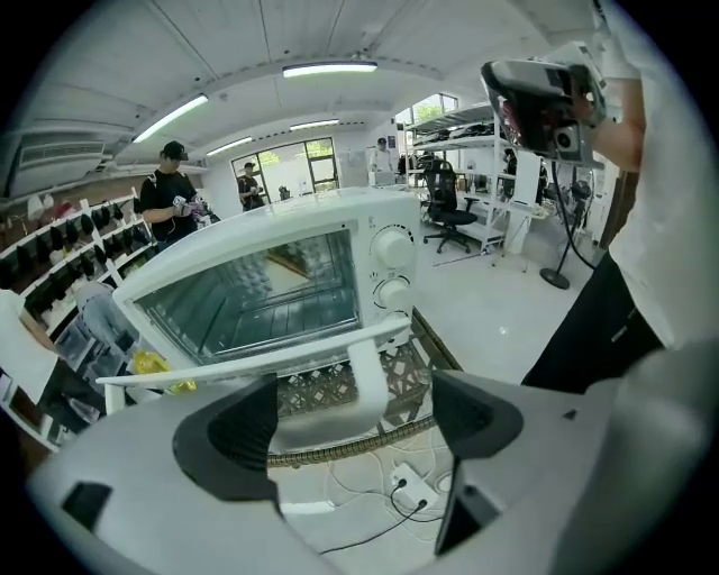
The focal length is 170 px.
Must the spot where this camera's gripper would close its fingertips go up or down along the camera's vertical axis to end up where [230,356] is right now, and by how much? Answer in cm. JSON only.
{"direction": "down", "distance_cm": 9.0}

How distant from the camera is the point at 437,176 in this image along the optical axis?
198.2 cm

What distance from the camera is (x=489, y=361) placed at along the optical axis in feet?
2.879

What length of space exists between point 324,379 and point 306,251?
30.7 centimetres

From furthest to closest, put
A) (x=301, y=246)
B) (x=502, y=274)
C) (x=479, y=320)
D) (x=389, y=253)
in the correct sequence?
(x=502, y=274)
(x=479, y=320)
(x=301, y=246)
(x=389, y=253)

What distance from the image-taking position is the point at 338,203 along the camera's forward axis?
150 mm

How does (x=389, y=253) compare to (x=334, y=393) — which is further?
(x=334, y=393)

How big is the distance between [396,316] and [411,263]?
0.284 ft

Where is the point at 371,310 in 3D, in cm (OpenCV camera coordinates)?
(1.9, 2.9, 23.3)

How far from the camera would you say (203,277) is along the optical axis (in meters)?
0.311

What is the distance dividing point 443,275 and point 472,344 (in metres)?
0.872

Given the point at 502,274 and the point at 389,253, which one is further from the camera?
the point at 502,274

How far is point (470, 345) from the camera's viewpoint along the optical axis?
1.004 meters

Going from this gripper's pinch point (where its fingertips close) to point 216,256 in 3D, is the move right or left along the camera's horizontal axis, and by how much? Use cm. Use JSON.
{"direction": "left", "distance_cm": 14.4}

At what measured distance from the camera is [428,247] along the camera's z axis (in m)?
2.230

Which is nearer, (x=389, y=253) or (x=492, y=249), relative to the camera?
(x=389, y=253)

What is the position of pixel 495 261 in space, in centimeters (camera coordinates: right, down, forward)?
(174.7, -36.5, 177.0)

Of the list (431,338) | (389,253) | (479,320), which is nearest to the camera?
(389,253)

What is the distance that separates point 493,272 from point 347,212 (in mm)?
2135

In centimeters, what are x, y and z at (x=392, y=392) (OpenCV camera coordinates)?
(6.2, 18.3, 27.0)

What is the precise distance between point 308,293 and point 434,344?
0.354 meters

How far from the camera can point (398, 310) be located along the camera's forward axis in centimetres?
24.7

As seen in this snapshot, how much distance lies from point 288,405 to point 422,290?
1.509 m

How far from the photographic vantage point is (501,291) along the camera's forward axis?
136.1cm

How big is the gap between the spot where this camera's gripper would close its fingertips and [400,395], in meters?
0.214

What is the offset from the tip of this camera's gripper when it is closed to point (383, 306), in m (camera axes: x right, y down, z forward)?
(0.028, -0.031, 0.123)

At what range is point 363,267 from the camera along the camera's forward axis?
0.627ft
